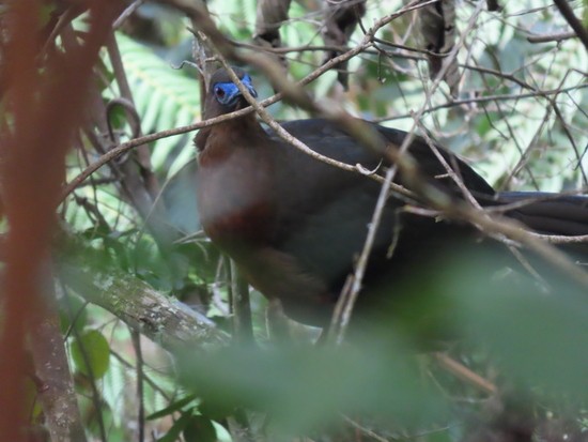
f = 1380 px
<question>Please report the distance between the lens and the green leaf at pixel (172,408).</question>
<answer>1.49 m</answer>
